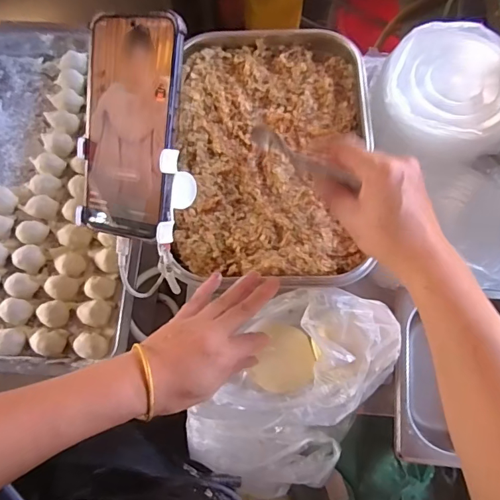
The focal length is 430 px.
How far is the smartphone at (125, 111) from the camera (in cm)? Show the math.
Edges: (138, 14), (121, 236)
Real size parallel to the image plane: about 16.8 cm
Apparent size = sqrt((138 - 121)^2 + (236 - 14)^2) = 223 px
Distance = focal length * real size / apparent size = 430 * 16.8 / 223 = 32.4 cm
